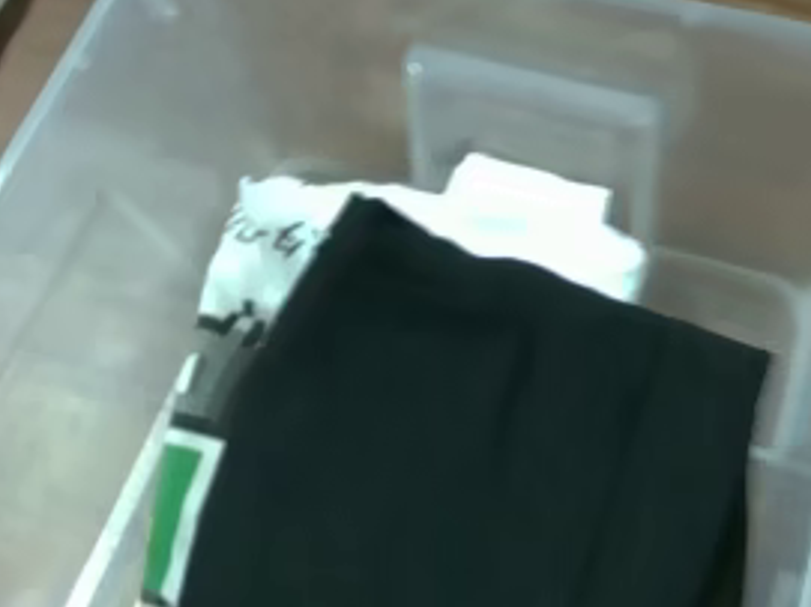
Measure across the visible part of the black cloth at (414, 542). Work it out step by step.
Physical size ≈ 16.3 cm
Endpoints: (201, 519), (739, 578)
Size in the image = √((739 − 201)² + (578 − 519)²) = 541 px
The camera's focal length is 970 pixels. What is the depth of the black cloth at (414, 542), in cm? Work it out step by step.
Distance = focal length × physical size / size in the image = 970 × 16.3 / 541 = 29.2 cm
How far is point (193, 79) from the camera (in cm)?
37.0
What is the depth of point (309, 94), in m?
0.394
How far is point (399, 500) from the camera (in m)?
0.292
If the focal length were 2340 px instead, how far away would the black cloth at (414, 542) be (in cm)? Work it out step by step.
Distance = focal length × physical size / size in the image = 2340 × 16.3 / 541 = 70.5 cm
